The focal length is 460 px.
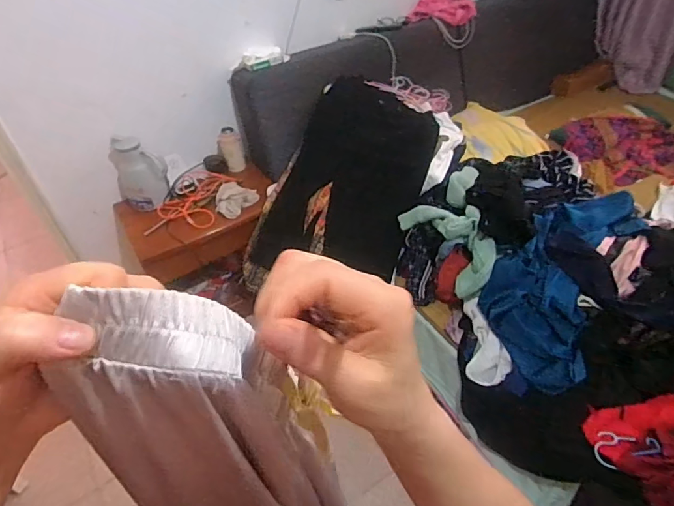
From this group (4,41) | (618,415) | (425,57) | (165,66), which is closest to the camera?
(618,415)

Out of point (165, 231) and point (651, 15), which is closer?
point (165, 231)

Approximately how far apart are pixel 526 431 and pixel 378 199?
0.88 meters

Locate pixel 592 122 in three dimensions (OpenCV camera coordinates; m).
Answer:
(1.122, -0.574, 1.993)

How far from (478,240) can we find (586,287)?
32.2 centimetres

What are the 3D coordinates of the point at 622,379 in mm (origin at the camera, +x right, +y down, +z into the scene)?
(745, 330, 1190)

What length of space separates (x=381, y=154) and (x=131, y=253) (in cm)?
98.1

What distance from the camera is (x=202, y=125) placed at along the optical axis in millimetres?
1794

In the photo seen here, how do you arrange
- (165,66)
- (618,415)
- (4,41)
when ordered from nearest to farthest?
(618,415)
(4,41)
(165,66)

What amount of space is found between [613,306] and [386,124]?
93.9 cm

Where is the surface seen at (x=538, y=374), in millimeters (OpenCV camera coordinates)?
(517, 312, 1180)

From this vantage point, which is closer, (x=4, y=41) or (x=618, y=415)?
(x=618, y=415)

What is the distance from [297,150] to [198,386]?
5.283 feet

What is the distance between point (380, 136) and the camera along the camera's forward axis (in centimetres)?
167.6

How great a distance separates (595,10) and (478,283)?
1.79m

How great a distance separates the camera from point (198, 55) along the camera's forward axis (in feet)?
5.45

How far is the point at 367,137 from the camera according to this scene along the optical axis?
1697 mm

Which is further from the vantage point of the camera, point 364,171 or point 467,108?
point 467,108

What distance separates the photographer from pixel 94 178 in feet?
5.70

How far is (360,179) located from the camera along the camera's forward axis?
1703mm

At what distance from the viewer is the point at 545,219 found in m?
1.43

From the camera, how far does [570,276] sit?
128.2 cm

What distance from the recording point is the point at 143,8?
1.52m
